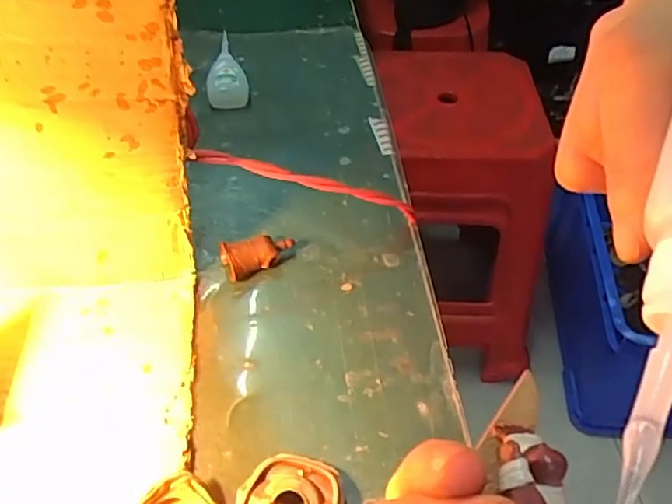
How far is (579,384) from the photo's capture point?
112.3cm

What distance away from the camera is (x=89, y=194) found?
33.7cm

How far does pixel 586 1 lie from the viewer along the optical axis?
1.357 metres

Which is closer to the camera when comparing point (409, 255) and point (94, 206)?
point (94, 206)

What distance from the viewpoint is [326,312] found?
1.298 feet

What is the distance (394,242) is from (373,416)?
137 millimetres

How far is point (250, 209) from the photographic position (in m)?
0.455

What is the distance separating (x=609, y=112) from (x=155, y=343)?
298 mm

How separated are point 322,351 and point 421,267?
97 millimetres

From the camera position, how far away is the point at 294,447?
33.3cm

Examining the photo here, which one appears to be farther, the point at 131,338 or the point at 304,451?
the point at 131,338

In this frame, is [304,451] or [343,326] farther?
[343,326]

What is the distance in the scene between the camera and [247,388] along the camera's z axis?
354 millimetres

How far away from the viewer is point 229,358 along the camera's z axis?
0.369 m

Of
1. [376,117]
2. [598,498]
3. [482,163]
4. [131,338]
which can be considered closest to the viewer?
[131,338]

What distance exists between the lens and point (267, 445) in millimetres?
333

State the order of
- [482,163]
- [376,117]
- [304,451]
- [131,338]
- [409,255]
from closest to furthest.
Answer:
[304,451], [131,338], [409,255], [376,117], [482,163]

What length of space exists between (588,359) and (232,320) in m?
0.914

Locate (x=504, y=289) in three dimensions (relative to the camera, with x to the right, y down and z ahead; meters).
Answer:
(0.277, 0.062, 1.017)

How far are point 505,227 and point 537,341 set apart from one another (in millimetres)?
279

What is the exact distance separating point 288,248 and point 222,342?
83mm

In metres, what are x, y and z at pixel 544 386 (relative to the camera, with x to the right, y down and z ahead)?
(0.383, 0.247, 1.139)

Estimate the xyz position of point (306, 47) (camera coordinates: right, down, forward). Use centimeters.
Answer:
(-2.9, -20.1, 60.5)
